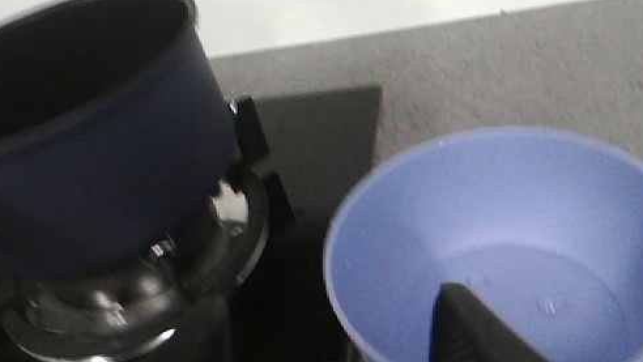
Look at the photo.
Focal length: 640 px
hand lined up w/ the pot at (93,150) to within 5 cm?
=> no
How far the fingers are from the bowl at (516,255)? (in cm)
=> The straight-line distance between the gripper tips and the bowl at (516,255) is 24.1 cm.
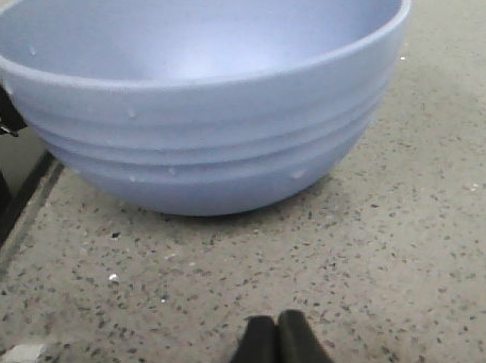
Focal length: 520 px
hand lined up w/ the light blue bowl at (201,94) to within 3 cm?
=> no
